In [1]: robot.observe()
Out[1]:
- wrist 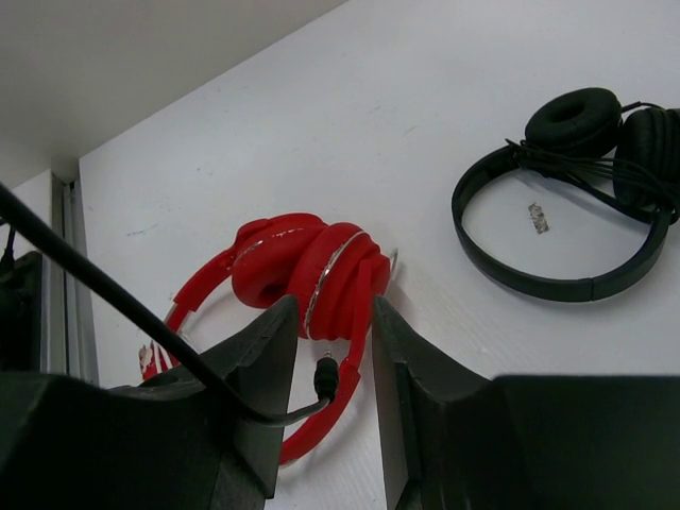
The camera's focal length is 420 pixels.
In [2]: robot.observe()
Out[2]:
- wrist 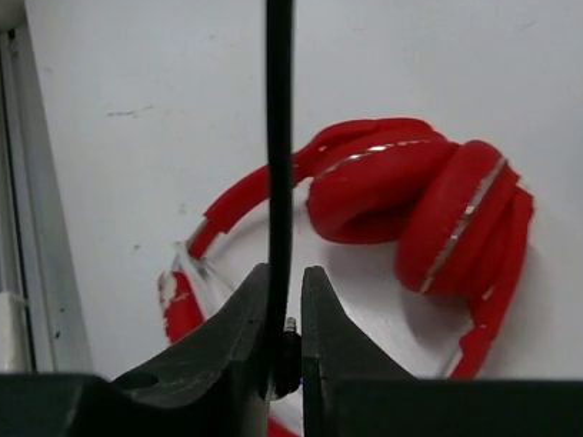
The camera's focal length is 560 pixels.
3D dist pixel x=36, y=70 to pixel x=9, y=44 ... 8.0 centimeters
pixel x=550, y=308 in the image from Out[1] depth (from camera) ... 28.3 centimeters
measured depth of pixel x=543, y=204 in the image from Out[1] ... 33.5 centimeters
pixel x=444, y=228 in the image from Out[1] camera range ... 35.1 centimeters
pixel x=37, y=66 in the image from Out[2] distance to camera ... 53.7 centimeters
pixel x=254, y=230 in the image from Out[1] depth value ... 30.7 centimeters
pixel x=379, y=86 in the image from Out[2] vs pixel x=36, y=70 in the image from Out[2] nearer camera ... Pixel x=379, y=86 in the image from Out[2]
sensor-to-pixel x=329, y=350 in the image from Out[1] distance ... 31.2 centimeters
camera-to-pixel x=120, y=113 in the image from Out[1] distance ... 62.9 centimeters
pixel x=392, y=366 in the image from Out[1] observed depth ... 8.8 centimeters
